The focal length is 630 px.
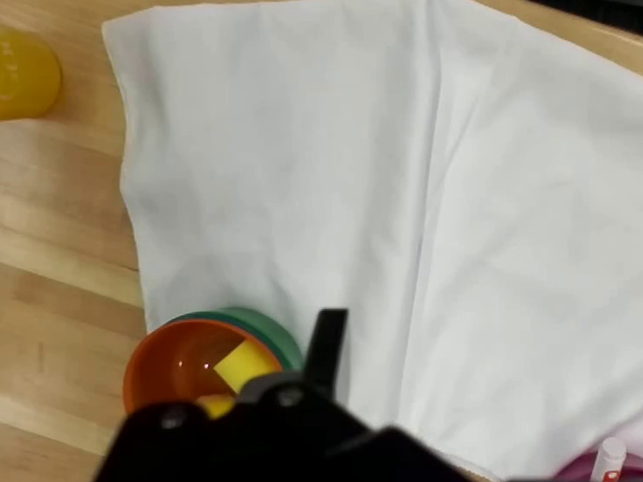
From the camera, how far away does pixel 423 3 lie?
0.409 m

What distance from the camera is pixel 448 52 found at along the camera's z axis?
16.25 inches

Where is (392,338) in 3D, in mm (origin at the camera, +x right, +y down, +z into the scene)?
(51, 70, 448)

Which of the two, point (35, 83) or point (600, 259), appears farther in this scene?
point (35, 83)

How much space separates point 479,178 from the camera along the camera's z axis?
1.391ft

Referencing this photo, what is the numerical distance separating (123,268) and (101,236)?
0.029 m

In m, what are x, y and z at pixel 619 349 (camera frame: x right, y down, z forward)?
(0.211, 0.077, 0.422)

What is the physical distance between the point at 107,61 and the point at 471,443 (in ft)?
1.248

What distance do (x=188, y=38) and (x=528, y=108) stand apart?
23.4 cm

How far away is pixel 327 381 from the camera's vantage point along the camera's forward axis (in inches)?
4.89

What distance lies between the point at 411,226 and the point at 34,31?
0.980ft

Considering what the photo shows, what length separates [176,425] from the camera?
0.107 m

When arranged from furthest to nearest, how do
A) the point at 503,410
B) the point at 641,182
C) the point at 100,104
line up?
1. the point at 100,104
2. the point at 503,410
3. the point at 641,182

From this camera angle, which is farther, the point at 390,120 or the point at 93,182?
the point at 93,182

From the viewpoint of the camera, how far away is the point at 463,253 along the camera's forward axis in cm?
43.5

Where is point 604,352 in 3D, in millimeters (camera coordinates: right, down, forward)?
(201, 79, 425)

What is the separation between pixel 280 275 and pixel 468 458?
0.196 meters

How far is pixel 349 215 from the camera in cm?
44.7

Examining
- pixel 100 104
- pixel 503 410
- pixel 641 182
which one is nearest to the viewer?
pixel 641 182

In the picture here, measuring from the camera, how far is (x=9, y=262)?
52.2 centimetres

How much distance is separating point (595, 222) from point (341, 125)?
18.7 cm

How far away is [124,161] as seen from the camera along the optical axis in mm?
482
